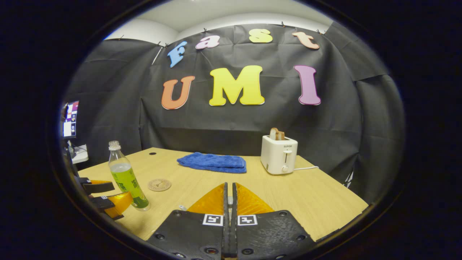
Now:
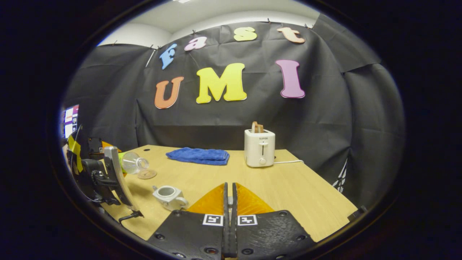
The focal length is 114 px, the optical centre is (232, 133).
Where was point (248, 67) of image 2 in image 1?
[265, 71]
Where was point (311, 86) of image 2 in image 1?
[325, 93]
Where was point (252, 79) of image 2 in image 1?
[269, 83]
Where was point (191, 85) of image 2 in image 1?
[203, 86]
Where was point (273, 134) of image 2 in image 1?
[295, 142]
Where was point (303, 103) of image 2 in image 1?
[318, 110]
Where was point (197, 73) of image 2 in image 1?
[211, 73]
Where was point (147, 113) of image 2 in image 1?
[153, 114]
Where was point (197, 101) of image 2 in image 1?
[211, 103]
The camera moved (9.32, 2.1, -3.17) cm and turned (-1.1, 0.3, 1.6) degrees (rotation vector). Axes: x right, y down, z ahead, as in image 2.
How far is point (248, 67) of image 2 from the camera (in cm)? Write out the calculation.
Match in image 1: (265, 71)
Lens distortion: too large to triangulate
Depth ≈ 64.2 cm
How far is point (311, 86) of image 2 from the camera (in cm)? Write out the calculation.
Match in image 1: (325, 93)
Lens distortion: too large to triangulate
Depth ≈ 53.3 cm
